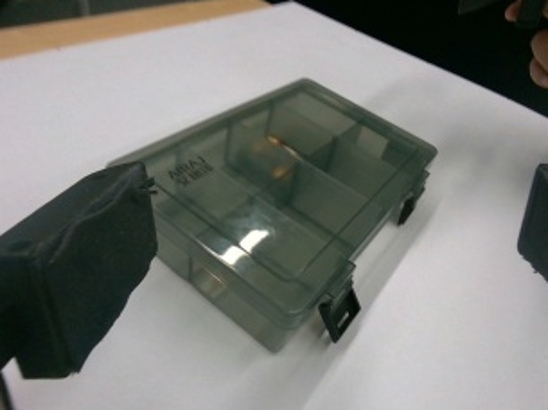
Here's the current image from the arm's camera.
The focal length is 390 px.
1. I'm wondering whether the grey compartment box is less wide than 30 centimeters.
yes
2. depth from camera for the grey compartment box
25.5 centimeters, roughly.
